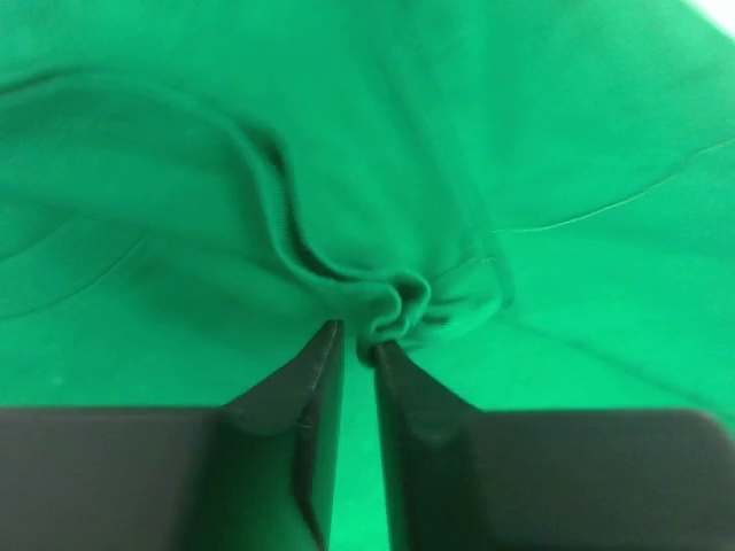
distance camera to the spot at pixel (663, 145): 5.8 in
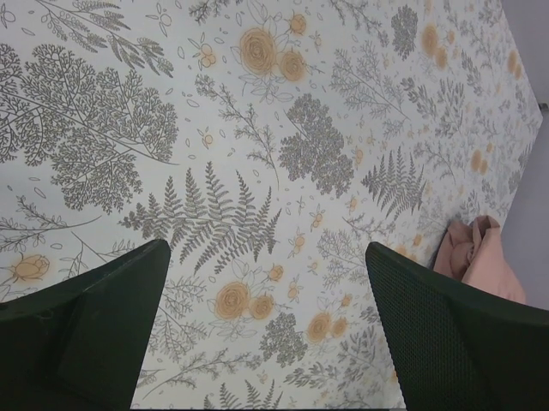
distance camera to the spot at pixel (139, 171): 10.1 in
